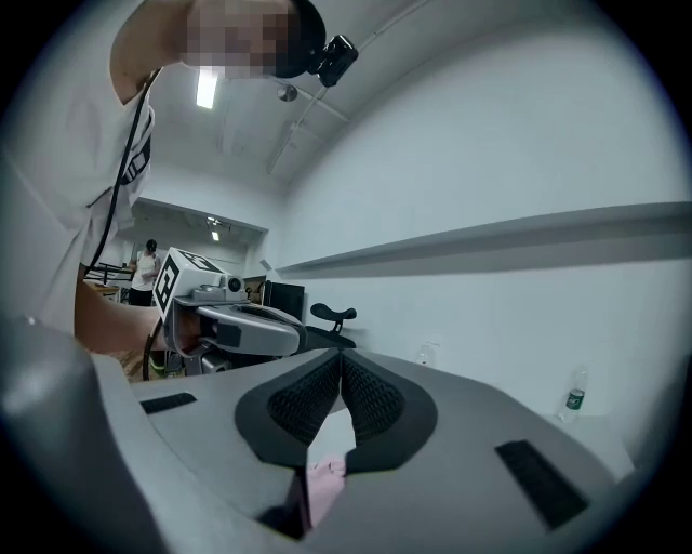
sensor-to-pixel x=217, y=225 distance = 4.23 metres
pixel x=390, y=313 camera range = 0.93 metres
distance from camera to pixel x=265, y=170 = 2.44 metres
